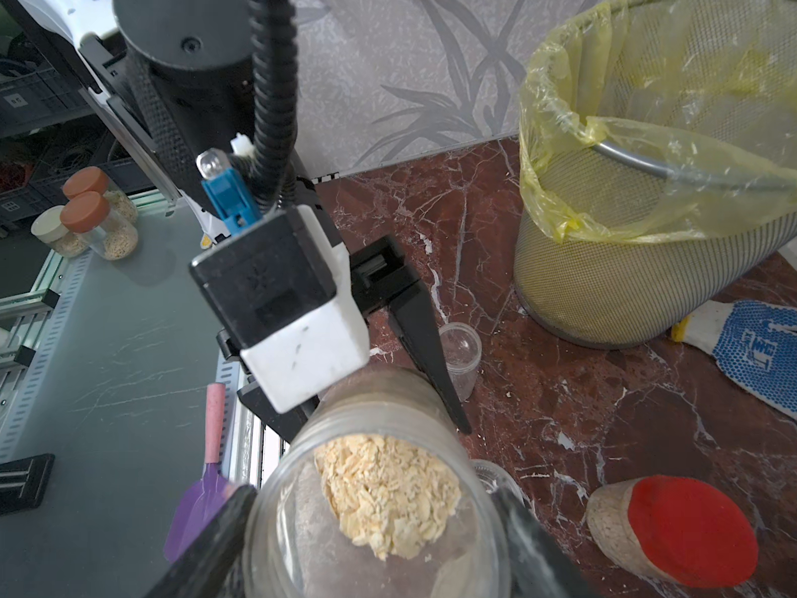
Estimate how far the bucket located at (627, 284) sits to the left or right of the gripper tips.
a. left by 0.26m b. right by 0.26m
b
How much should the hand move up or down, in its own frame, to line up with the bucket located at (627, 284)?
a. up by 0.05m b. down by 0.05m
b
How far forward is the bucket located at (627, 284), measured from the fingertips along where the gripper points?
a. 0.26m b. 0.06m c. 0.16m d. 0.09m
a
